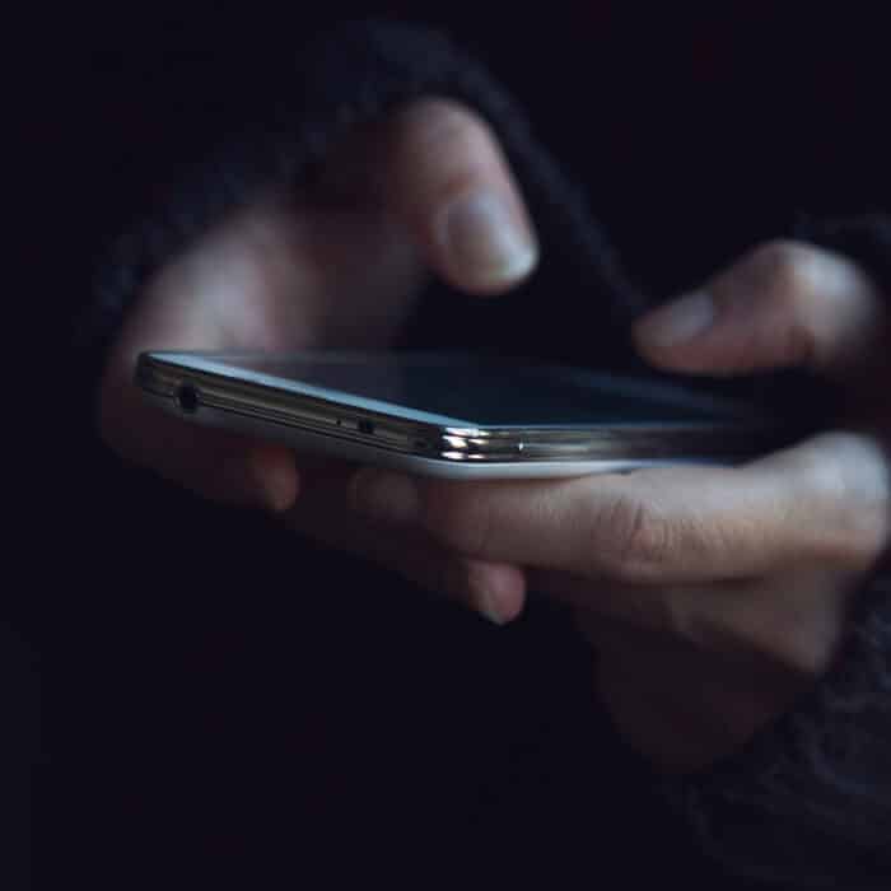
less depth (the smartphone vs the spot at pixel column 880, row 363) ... smartphone
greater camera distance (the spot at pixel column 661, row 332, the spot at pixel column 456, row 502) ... spot at pixel column 661, row 332
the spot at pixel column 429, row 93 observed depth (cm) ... 41.4
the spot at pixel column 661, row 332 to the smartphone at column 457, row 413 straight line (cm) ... 10.4
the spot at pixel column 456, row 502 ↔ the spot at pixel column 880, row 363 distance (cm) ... 13.2
